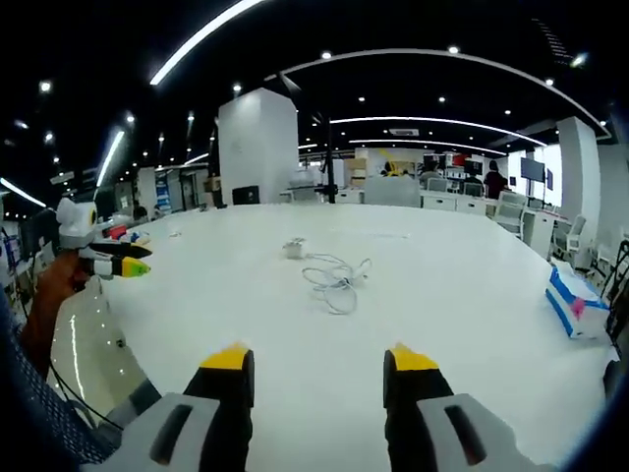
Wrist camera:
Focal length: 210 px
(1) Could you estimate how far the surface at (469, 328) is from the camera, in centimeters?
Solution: 18.9
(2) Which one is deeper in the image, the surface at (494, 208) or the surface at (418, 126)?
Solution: surface at (418, 126)
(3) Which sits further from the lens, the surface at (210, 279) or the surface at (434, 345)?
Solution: surface at (210, 279)
